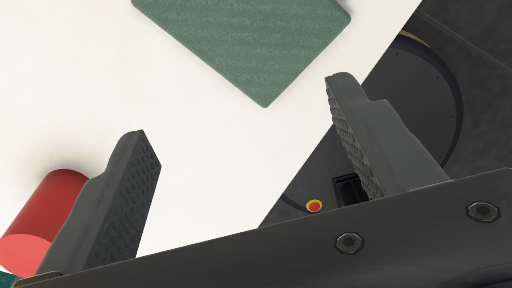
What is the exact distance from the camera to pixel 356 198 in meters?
1.023

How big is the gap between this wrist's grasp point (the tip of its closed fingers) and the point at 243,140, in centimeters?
25.8

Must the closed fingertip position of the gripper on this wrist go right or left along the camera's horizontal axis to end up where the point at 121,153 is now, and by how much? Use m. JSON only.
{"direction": "left", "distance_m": 0.042}

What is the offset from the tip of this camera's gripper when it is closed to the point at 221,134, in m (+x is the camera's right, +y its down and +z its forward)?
(-0.030, -0.002, 0.253)

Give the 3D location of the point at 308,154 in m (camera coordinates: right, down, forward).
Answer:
(0.059, 0.012, 0.427)

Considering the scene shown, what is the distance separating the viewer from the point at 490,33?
3.820ft

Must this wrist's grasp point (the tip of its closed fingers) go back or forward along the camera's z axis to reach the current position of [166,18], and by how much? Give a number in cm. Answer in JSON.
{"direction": "forward", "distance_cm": 17.6}

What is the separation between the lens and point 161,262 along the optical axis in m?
0.069

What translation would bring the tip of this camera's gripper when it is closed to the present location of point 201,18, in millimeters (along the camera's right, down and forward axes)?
(-40, -102, 178)

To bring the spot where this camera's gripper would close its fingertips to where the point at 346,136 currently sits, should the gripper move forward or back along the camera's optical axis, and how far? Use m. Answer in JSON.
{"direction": "back", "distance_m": 0.034}

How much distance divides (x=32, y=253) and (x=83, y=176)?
100 millimetres

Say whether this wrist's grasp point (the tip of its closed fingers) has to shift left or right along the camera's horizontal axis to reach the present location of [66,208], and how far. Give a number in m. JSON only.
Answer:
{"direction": "left", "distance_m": 0.182}

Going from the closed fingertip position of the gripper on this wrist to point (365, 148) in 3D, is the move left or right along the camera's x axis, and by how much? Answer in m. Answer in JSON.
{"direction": "right", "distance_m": 0.036}

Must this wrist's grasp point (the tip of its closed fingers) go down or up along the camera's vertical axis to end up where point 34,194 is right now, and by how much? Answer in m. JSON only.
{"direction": "down", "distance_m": 0.060}

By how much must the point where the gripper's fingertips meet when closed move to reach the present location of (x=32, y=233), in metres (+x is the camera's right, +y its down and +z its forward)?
(-0.192, 0.088, 0.184)

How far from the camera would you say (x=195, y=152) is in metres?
0.419

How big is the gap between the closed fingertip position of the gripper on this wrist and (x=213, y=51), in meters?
0.210

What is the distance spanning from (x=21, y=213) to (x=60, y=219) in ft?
0.119

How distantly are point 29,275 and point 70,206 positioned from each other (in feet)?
0.236

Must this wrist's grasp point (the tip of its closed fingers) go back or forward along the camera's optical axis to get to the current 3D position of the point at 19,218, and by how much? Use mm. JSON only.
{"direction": "forward", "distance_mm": 201}
